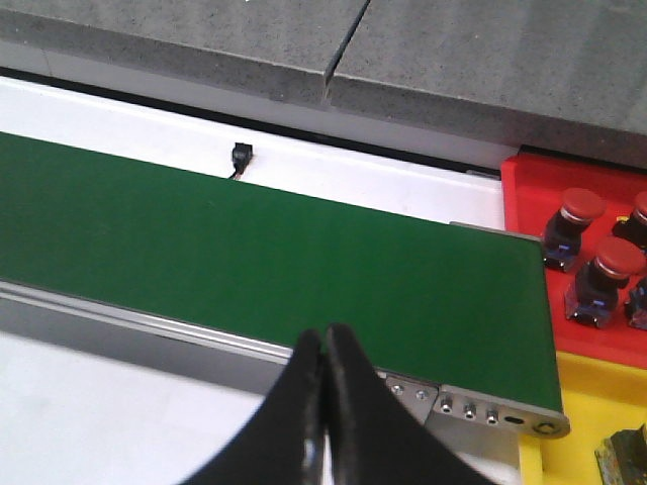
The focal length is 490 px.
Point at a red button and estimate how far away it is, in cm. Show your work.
Pixel: (582, 202)
Opposite edges: (563, 204), (605, 204)
Span in pixels = 605 - 563 = 42 px
Real span ≈ 3.5 cm
Distance = focal length * real span / span in pixels = 490 * 3.5 / 42 = 40.8 cm
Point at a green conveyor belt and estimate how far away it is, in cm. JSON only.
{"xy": [443, 303], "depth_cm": 35.5}
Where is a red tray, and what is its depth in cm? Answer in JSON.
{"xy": [536, 181], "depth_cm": 55.1}
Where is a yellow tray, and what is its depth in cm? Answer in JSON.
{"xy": [605, 393], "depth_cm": 38.0}
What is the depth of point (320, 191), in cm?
53.7
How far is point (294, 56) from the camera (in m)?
0.547
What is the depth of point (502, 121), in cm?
51.2
